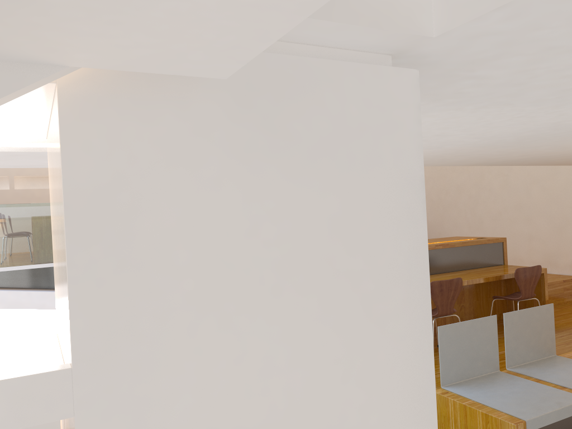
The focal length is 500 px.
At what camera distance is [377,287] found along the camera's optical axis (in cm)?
66

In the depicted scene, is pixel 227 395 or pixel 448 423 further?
pixel 448 423

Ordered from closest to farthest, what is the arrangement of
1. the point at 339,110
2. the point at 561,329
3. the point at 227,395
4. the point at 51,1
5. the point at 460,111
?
the point at 51,1 < the point at 227,395 < the point at 339,110 < the point at 460,111 < the point at 561,329

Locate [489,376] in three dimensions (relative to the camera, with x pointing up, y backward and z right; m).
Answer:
(-0.92, -2.82, 1.16)

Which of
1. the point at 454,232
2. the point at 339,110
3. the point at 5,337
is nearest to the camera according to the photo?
the point at 339,110

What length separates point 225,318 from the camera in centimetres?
56

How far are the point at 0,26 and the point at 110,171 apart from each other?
0.59 ft

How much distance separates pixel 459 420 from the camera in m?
2.50

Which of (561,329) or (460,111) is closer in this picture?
(460,111)

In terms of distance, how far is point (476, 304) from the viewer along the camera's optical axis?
545 centimetres

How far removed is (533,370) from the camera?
2.89m

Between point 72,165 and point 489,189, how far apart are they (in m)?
7.91

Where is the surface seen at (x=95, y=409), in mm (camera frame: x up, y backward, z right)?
(-195, -496, -190)

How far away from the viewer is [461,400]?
2.51 metres

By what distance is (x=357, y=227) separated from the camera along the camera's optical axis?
0.65 m

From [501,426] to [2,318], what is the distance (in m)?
9.63

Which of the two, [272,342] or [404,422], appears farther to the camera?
[404,422]

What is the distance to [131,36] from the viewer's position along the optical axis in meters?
0.39

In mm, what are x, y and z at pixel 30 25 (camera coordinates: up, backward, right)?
(135, -354, -183)

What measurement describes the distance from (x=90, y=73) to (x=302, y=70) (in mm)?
248

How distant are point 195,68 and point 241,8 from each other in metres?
0.14

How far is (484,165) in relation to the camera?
2.89 m

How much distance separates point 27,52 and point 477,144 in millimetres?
1734
